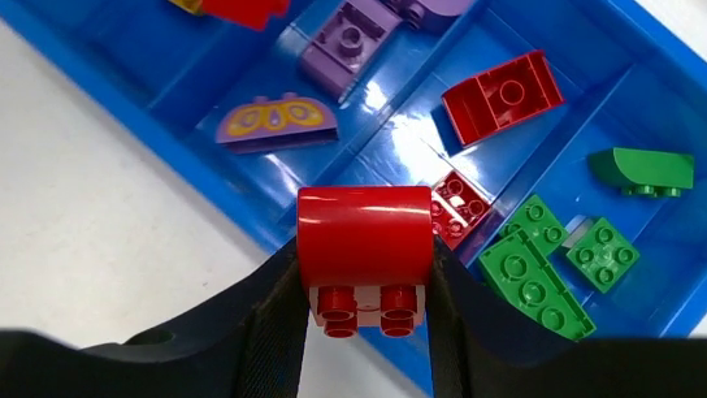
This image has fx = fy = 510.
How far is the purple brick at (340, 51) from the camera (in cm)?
29.0
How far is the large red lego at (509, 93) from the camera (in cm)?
28.3
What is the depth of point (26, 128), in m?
0.298
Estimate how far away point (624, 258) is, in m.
0.288
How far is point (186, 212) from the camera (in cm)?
29.9
